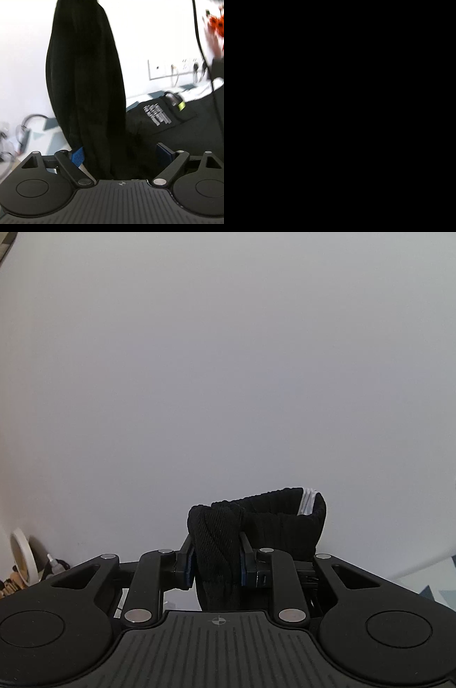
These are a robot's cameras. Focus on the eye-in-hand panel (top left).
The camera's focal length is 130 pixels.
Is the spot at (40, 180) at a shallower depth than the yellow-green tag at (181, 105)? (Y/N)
Y.

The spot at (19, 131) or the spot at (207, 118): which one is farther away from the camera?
spot at (19, 131)

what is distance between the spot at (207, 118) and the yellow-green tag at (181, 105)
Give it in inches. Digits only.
3.5

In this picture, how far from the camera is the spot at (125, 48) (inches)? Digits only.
18.6

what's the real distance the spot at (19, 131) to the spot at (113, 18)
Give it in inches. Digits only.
24.2

